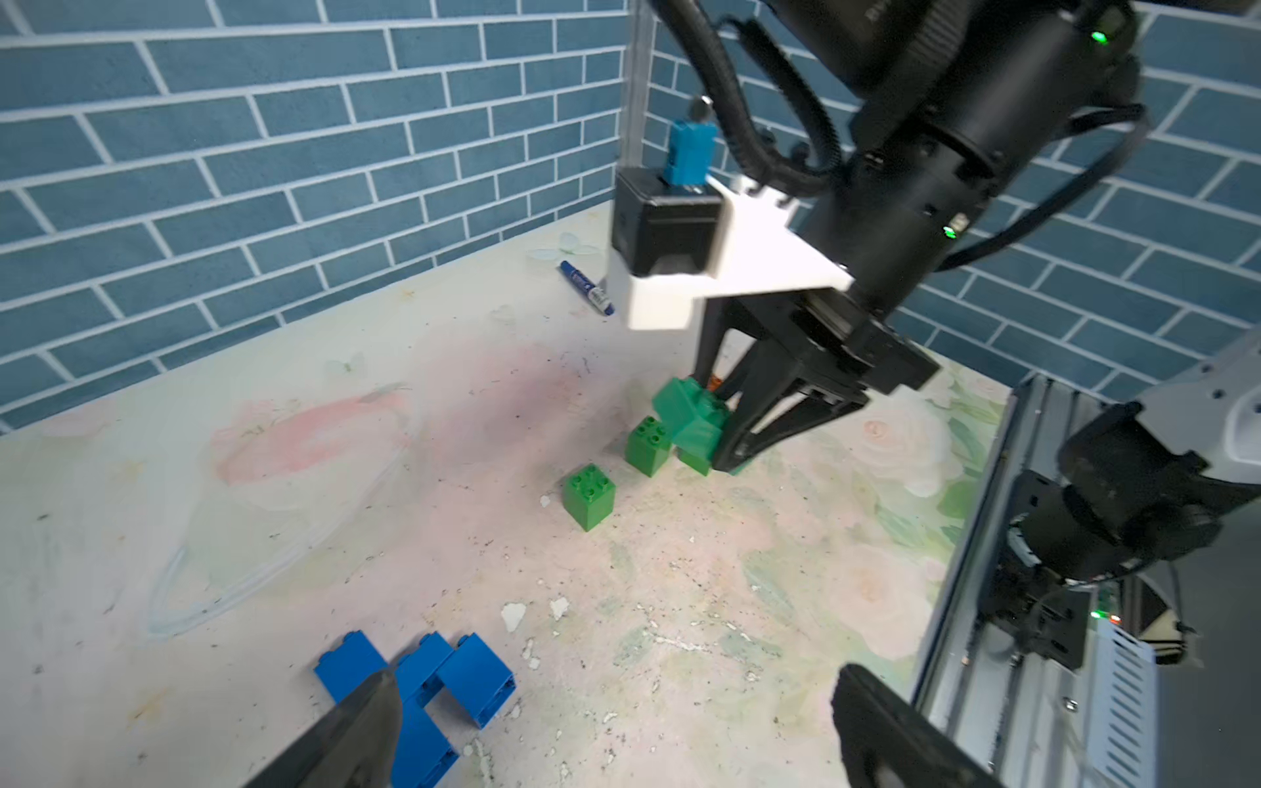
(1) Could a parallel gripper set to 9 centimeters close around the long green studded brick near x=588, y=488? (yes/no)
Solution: yes
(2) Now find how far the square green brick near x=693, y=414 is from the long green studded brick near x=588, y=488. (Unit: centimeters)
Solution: about 16.3 centimeters
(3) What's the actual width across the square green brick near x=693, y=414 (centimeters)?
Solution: about 4.1 centimeters
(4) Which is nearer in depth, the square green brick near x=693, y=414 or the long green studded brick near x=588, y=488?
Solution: the square green brick
